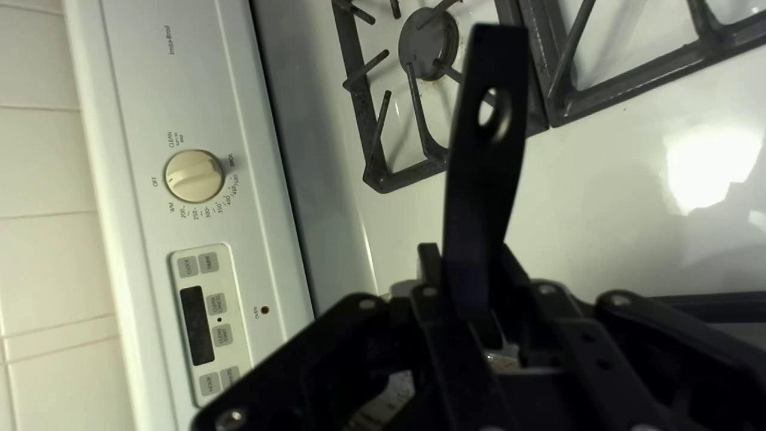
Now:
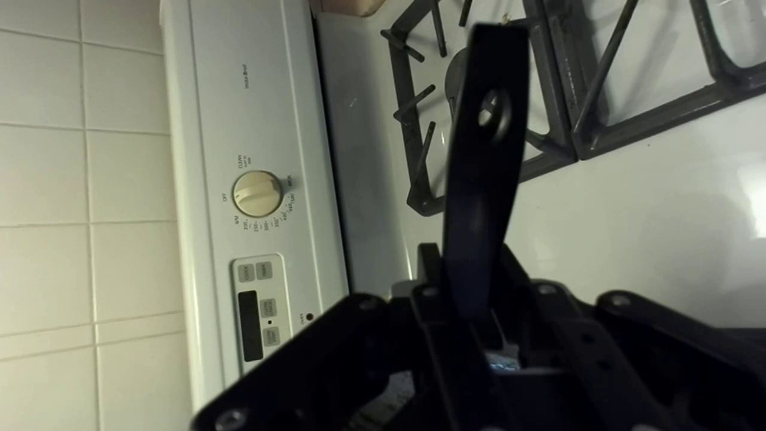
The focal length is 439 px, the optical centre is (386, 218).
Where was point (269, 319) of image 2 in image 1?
[219, 317]
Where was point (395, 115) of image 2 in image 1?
[344, 84]
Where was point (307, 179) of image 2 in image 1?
[251, 158]
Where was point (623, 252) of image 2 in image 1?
[598, 223]
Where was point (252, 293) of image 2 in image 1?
[197, 289]
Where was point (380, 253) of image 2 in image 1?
[336, 234]
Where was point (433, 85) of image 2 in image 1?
[386, 50]
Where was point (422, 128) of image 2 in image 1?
[375, 98]
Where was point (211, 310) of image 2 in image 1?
[149, 311]
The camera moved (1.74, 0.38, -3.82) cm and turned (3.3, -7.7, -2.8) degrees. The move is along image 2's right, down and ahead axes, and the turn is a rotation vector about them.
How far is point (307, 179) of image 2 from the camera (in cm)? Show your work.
Match in image 1: (251, 158)
Lens distortion: small
Without the rotation = (251, 158) rotated by (-3.3, 7.7, 2.8) degrees = (316, 180)
Parallax in x = 316 − 307 = 9 px, too small to triangulate
Depth ≈ 53.3 cm
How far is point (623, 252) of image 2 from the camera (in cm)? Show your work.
Match in image 1: (598, 223)
Lens distortion: small
Without the rotation = (598, 223) rotated by (-3.3, 7.7, 2.8) degrees = (676, 263)
Parallax in x = 676 − 623 = 53 px
Pixels from centre = 676 − 386 = 290 px
Depth = (focal length × move right − pixels from centre × move ahead) / parallax = (439 × 1.74 − 290 × (-3.82)) / 53 = (763.86 − (-1107.8)) / 53 = 1871.66 / 53 = 35.3 cm
